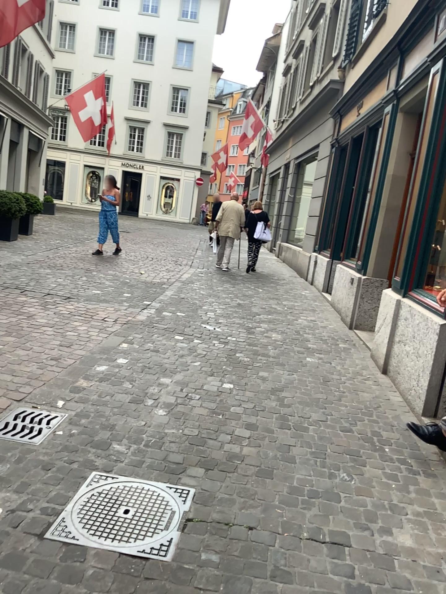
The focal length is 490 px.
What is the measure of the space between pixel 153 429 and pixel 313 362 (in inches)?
81.7

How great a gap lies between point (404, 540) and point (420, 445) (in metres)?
1.00

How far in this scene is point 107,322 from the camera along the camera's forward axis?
16.2 ft

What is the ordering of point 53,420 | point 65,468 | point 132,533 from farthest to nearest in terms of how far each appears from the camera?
point 53,420
point 65,468
point 132,533

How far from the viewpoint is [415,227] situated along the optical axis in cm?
454

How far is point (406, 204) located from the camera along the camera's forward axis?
465 cm

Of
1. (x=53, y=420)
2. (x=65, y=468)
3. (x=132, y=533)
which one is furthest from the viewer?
(x=53, y=420)

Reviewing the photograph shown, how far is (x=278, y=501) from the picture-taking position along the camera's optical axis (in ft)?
7.62

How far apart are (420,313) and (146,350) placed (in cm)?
229

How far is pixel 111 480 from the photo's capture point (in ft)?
7.72

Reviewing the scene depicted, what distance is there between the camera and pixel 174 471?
8.17 ft

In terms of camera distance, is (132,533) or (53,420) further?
(53,420)

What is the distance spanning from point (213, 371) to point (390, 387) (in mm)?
1458

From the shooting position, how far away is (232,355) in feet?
14.8

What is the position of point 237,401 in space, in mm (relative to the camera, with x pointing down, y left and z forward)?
(783, -104, 3479)

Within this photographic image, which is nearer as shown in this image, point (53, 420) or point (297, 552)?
point (297, 552)

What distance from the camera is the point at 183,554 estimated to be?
1.91 metres

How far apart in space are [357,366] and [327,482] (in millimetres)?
2183

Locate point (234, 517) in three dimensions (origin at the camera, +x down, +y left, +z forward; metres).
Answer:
(1.00, -0.05, 2.17)

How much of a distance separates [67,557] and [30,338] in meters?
2.64

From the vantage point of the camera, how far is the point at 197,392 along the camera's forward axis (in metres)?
3.57

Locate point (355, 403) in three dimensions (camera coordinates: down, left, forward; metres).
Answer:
(0.84, -0.99, 3.65)
